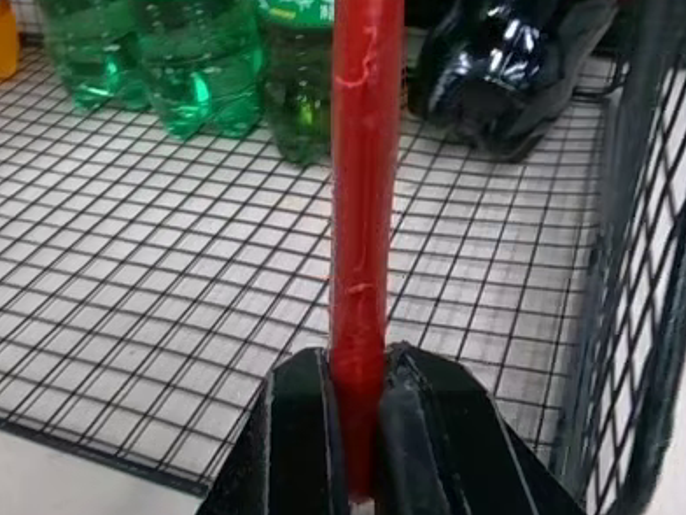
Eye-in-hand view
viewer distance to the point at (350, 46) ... 70 millimetres
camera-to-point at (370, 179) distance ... 74 millimetres
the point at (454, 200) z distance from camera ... 271 millimetres
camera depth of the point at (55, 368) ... 197 millimetres
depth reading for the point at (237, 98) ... 300 millimetres
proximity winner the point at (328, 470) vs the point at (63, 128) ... The point at (328, 470)
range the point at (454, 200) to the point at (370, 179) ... 201 millimetres
